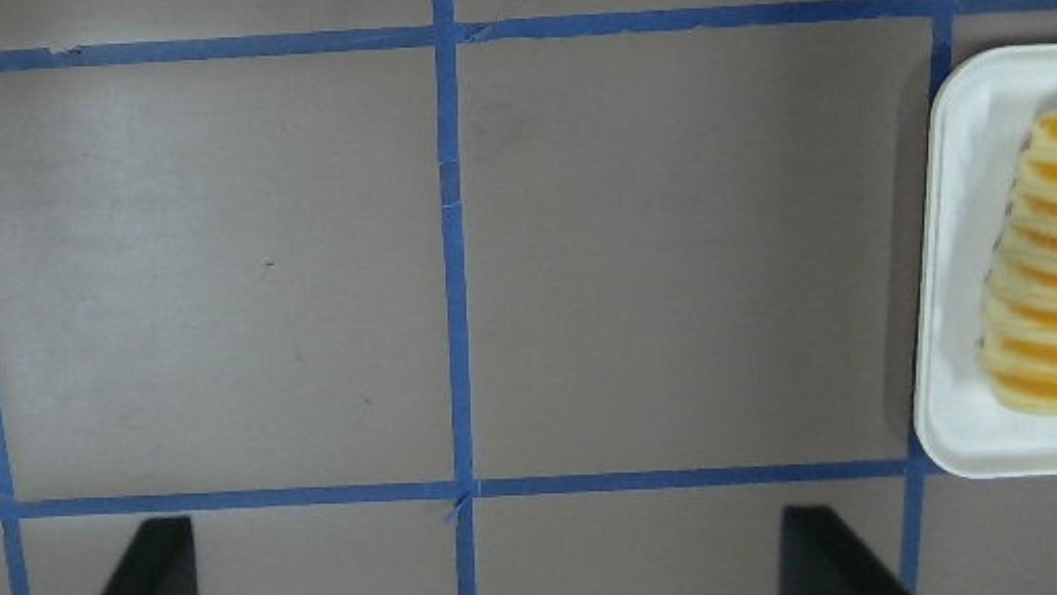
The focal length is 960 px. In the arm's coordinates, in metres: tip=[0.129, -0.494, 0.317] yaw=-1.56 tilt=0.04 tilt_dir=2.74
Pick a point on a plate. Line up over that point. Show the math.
Plate: pixel (983, 112)
Where the gripper would land: (445, 209)
Offset right in the image ≈ 0.259 m
Offset up in the image ≈ 0.043 m
Image right, in the arm's axes = (cos(yaw), sin(yaw)) = (cos(-1.56), sin(-1.56)) = (0.011, -1.000)
Image up, in the arm's axes = (-sin(yaw), cos(yaw)) = (1.000, 0.011)
Move = offset right * image right + offset up * image up = 0.259 * (0.011, -1.000) + 0.043 * (1.000, 0.011) = (0.046, -0.259) m
Target = tip + move = (0.129, -0.494) + (0.046, -0.259) = (0.175, -0.753) m
Length of the move = sqrt(0.046^2 + (-0.259)^2) = 0.263 m
Lined up before the move (within 0.02 m)? 0.263 >= 0.02, so no
